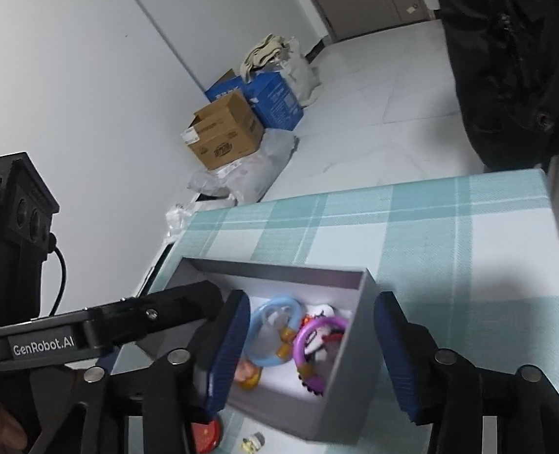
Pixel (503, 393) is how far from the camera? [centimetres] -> 5.6 centimetres.
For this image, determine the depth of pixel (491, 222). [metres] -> 0.187 metres.
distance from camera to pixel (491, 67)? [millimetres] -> 233 millimetres.
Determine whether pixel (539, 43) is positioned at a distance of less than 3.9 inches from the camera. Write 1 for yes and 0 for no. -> 0
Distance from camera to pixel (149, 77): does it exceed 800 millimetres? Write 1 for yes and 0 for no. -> 1
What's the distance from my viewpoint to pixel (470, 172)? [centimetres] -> 72.4 centimetres.
